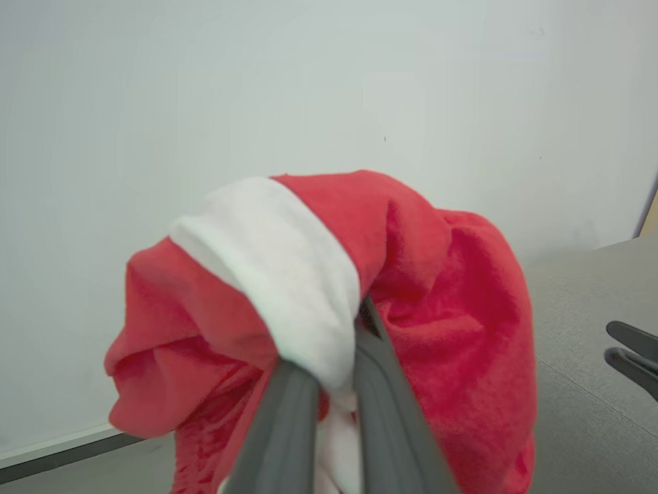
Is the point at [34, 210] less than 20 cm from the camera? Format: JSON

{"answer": false}

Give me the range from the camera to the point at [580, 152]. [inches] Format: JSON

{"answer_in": 40.6}

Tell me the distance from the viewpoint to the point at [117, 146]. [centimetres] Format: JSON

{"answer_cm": 49.6}

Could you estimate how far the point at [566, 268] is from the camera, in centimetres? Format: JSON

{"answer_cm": 67.0}

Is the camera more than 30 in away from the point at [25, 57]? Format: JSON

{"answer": false}

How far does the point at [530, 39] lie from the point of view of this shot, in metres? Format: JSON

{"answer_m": 0.783}

